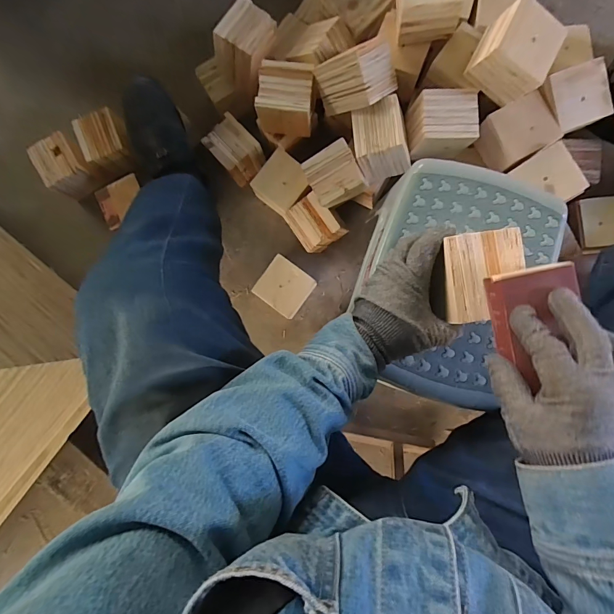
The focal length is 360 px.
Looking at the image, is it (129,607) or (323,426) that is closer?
(129,607)

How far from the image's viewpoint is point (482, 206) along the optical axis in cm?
47.4

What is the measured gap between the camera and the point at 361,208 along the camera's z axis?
787 millimetres

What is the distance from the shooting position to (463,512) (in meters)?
0.305

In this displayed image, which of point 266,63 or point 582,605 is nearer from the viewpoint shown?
point 582,605

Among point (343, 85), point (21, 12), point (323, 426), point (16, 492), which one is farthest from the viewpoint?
point (21, 12)

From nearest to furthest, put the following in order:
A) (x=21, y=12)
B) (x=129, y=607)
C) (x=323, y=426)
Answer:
1. (x=129, y=607)
2. (x=323, y=426)
3. (x=21, y=12)

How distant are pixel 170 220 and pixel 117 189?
36.6cm

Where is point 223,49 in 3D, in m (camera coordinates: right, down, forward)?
(-0.150, -0.462, 0.646)

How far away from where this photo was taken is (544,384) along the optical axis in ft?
0.988

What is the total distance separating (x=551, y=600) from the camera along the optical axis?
0.313 meters

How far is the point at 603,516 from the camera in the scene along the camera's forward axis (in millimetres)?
261

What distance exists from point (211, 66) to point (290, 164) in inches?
10.98

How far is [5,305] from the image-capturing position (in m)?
0.584

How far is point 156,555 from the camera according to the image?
214 millimetres

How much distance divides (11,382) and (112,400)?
0.235 meters

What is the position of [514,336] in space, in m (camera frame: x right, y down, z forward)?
(0.194, 0.027, 0.336)

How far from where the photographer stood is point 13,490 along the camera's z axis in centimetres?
70.1

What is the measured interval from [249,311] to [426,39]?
0.599 metres

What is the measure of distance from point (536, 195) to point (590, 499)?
365mm

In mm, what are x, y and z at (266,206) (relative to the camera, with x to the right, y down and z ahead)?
(-93, -227, 817)

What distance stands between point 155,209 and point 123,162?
0.348 m

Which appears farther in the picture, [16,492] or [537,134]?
[16,492]
